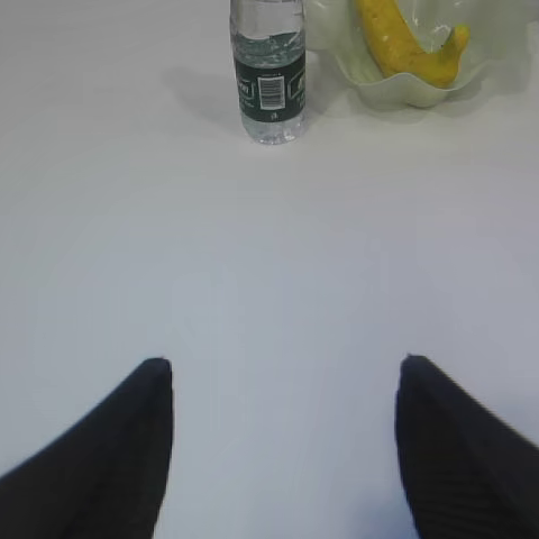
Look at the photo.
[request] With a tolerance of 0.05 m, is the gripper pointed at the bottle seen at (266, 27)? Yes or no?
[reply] No
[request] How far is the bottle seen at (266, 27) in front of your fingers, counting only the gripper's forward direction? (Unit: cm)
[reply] Approx. 33.8 cm.
